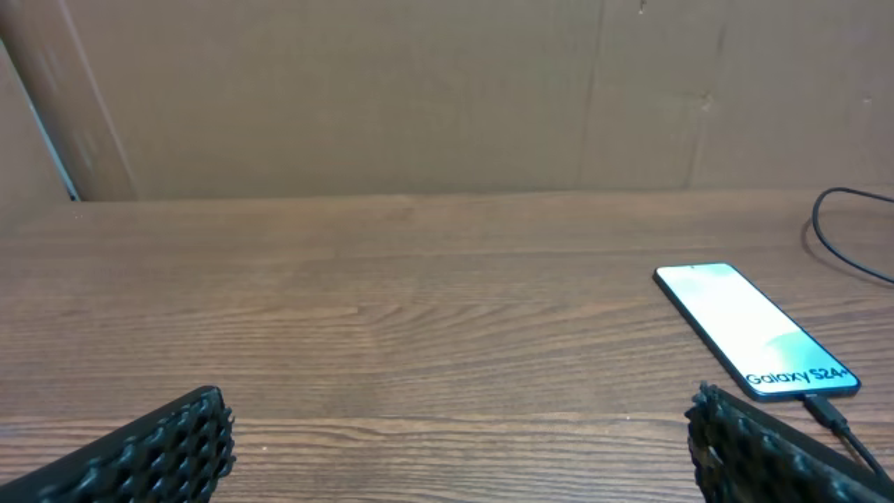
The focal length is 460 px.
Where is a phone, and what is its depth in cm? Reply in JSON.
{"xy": [774, 358], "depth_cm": 32.4}
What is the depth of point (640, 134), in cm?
57.4
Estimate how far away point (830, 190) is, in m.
0.562
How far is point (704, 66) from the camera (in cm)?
53.1
